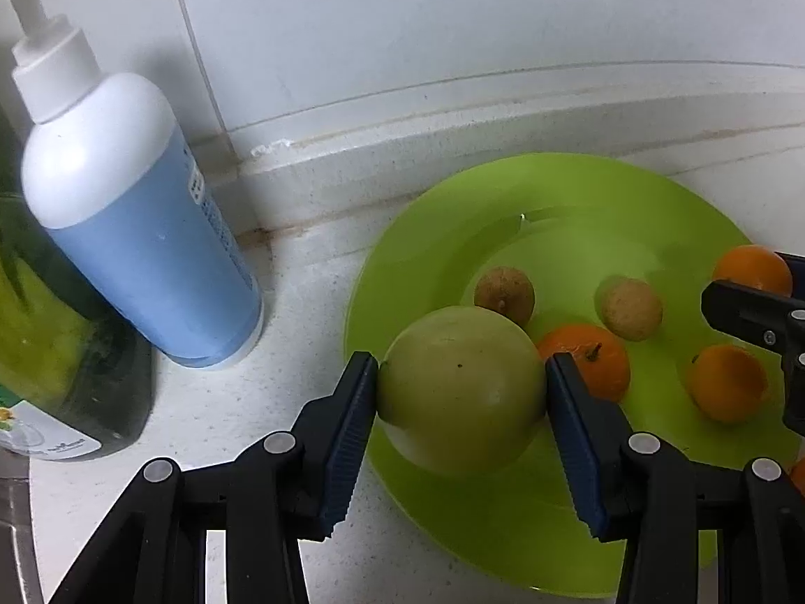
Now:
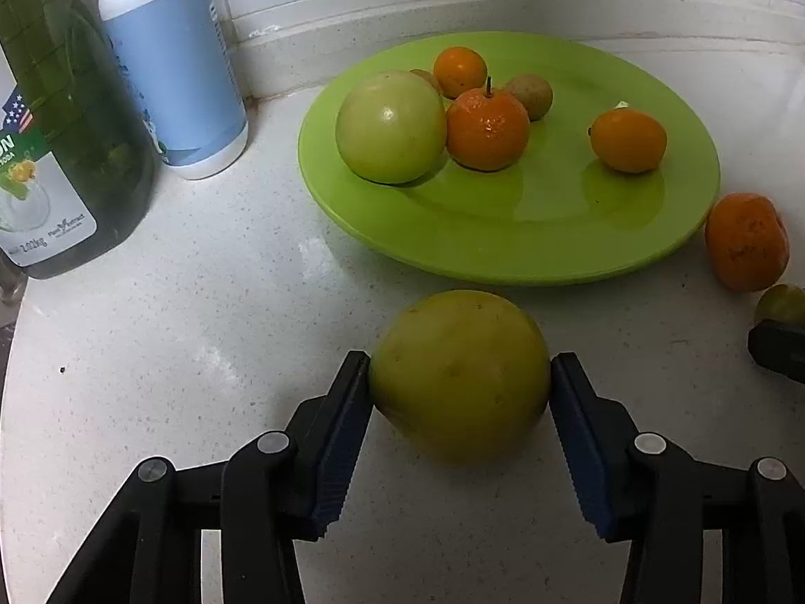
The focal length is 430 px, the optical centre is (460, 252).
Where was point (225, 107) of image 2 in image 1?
[232, 304]
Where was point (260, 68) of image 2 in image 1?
[271, 199]
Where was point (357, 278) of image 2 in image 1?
[437, 554]
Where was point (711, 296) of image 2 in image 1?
hidden
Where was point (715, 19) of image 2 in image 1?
[784, 108]
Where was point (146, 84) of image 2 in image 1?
[124, 298]
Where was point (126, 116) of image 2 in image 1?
[105, 303]
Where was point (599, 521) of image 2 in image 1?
on the gripper
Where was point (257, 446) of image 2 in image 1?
on the gripper
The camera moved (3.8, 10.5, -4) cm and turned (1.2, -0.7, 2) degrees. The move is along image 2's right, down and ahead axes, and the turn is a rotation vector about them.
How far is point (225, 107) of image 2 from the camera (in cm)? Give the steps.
Match in image 1: (232, 304)
Lens distortion: too large to triangulate
Estimated depth ≈ 19.7 cm
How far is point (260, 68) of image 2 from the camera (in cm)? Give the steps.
Match in image 1: (271, 199)
Lens distortion: too large to triangulate
Estimated depth ≈ 25.2 cm
